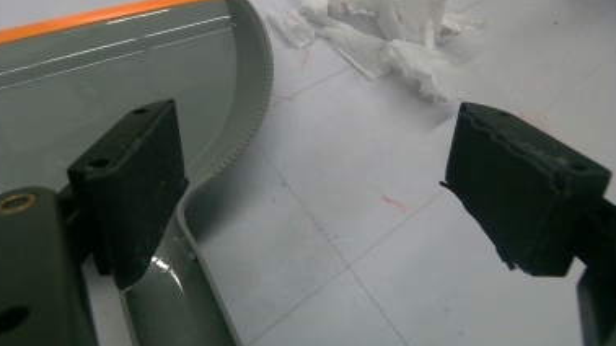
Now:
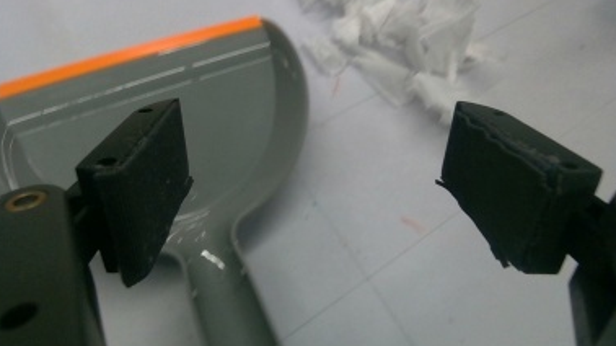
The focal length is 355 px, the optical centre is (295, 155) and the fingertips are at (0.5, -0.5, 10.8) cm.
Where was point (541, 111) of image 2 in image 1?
[524, 84]
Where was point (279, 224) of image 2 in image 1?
[242, 208]
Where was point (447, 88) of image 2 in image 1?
[426, 55]
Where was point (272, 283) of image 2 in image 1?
[234, 276]
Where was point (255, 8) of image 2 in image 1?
out of view
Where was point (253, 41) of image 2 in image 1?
[211, 15]
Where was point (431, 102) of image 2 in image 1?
[409, 68]
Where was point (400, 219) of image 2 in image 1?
[381, 198]
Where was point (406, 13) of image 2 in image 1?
out of view
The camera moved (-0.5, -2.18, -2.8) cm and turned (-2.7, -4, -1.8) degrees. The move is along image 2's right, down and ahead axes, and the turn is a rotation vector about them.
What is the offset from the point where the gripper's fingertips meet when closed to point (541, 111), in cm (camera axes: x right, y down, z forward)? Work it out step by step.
Match in image 1: (524, 84)
Lens distortion: small
With the camera's turn undone = (524, 84) rotated by (2.7, 4, 1.8) degrees = (566, 70)
Shift in y = 70 - 111 = -41 px
Pixels from centre = 70 - 155 = -85 px
Depth = (focal length × move down - pixels from centre × move ahead) / shift = (355 × (-2.18) - (-85) × (-2.8)) / (-41) = (-773.9 - 238) / (-41) = -1011.9 / (-41) = 24.7 cm
Right of the camera ≈ 17.4 cm
Down from the camera ≈ -3.1 cm
Offset = (right, down, depth) - fingertips = (17.4, -3.1, 24.7) - (0.5, -0.5, 10.8) = (16.9, -2.6, 13.9) cm
Between the fingers? no
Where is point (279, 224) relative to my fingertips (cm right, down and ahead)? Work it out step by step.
Match in image 1: (242, 208)
Lens distortion: small
With the camera's turn undone = (242, 208) rotated by (2.7, 4, 1.8) degrees = (266, 189)
Shift in y = 189 - 224 = -35 px
Pixels from centre = 189 - 155 = 34 px
Depth = (focal length × move down - pixels from centre × move ahead) / shift = (355 × (-2.18) - 34 × (-2.8)) / (-35) = (-773.9 - (-95.2)) / (-35) = -678.7 / (-35) = 19.4 cm
Right of the camera = (x - centre x) × depth / focal length = (279 - 295) × 19.4 / 355 = -0.9 cm
Down from the camera = (y - centre y) × depth / focal length = (224 - 155) × 19.4 / 355 = 3.8 cm
Offset = (right, down, depth) - fingertips = (-0.9, 3.8, 19.4) - (0.5, -0.5, 10.8) = (-1.4, 4.3, 8.6) cm
Between the fingers? no
